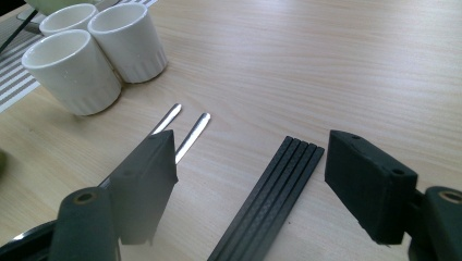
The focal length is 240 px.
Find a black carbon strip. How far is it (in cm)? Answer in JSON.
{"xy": [247, 238], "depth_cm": 15.3}
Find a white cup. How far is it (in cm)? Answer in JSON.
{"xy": [67, 63], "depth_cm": 20.6}
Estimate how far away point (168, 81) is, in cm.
27.4
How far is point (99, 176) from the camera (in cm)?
20.3
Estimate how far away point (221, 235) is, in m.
0.159
